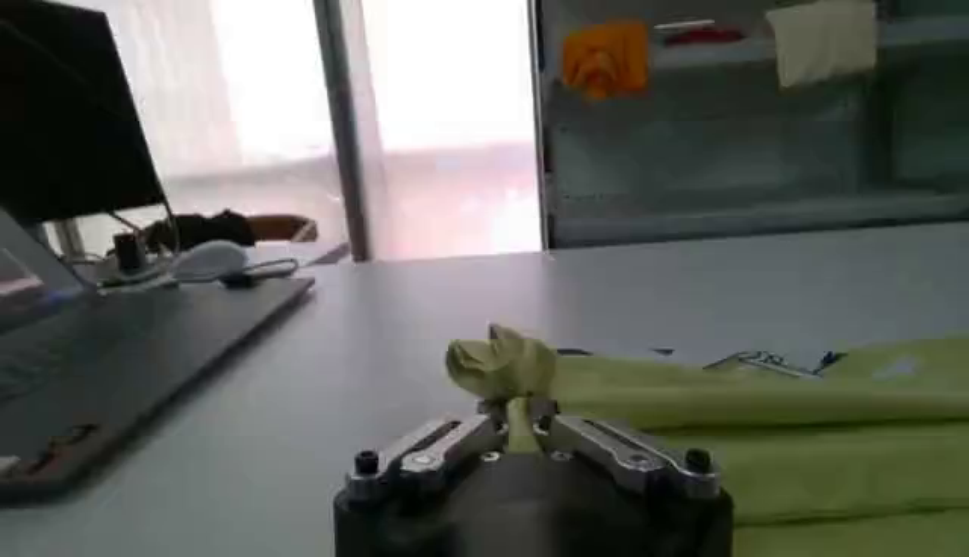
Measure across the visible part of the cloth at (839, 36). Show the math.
Actual size ~ 19.3 cm
Edges: (777, 49), (875, 30)
Apparent size = sqrt((875 - 777)**2 + (49 - 30)**2) = 100 px
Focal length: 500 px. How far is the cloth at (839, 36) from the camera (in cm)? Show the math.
Depth = focal length * actual size / apparent size = 500 * 19.3 / 100 = 96.5 cm
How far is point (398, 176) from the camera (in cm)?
180.0
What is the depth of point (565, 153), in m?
1.488
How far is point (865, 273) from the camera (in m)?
0.443
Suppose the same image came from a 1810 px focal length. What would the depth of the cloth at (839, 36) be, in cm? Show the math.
Depth = focal length * actual size / apparent size = 1810 * 19.3 / 100 = 349.3 cm
